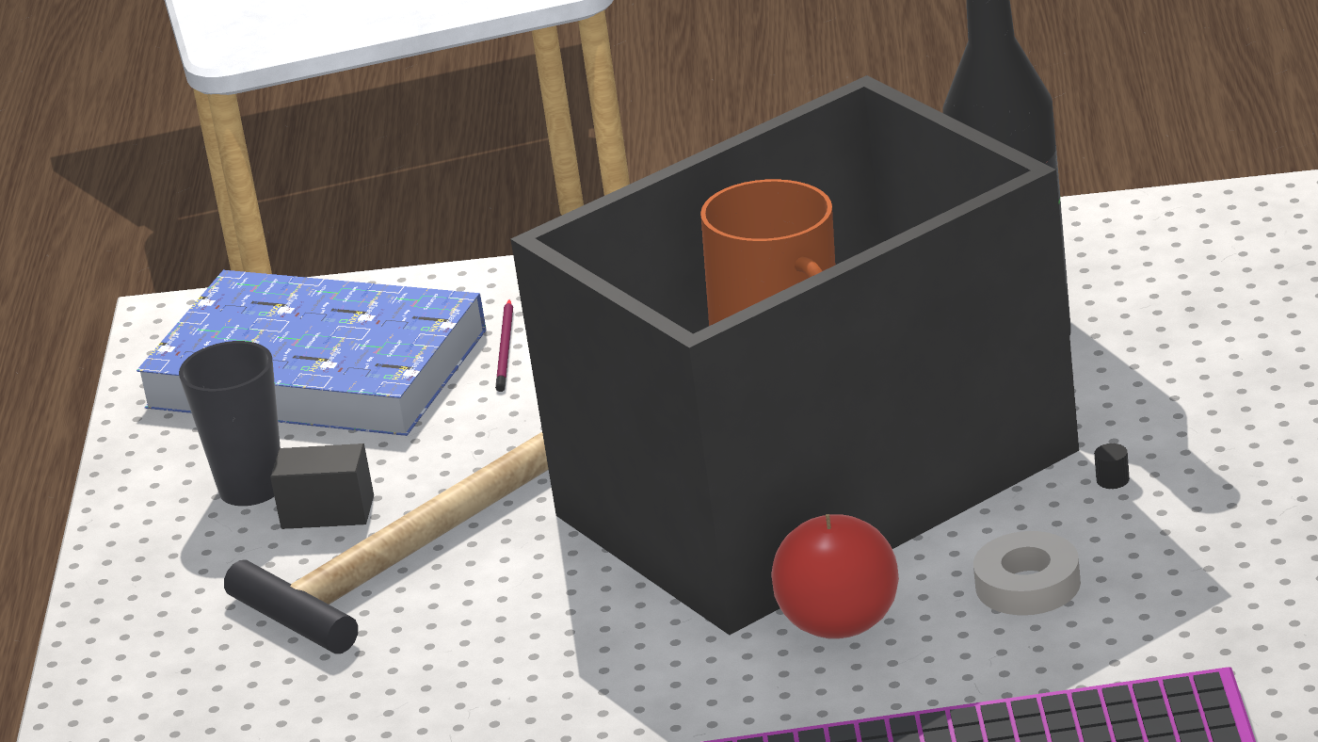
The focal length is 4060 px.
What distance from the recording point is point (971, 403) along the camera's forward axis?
2692mm

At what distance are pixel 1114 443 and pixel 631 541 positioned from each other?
1.092 feet

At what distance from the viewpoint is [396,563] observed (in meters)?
2.758

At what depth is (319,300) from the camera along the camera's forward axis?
3.010 m

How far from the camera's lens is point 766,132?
9.031 feet

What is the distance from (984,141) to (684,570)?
1.147 feet

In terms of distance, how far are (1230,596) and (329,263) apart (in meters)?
2.147

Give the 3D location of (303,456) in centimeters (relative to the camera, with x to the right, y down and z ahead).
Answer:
(-24.6, 5.9, 280.5)

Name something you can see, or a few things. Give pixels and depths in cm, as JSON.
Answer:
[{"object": "pen", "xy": [504, 346], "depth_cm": 297.1}, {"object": "book", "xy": [329, 346], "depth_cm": 295.1}]

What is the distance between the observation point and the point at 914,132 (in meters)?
2.760

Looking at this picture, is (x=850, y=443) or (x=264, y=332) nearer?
(x=850, y=443)

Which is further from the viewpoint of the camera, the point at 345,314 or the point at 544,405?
the point at 345,314

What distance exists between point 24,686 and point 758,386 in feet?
5.165

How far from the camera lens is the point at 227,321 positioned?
3001mm

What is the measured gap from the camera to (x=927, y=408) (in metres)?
2.669

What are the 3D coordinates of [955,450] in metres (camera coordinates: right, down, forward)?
(0.197, 0.053, 2.700)

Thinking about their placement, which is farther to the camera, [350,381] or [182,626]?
[350,381]

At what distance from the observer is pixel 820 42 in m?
4.917
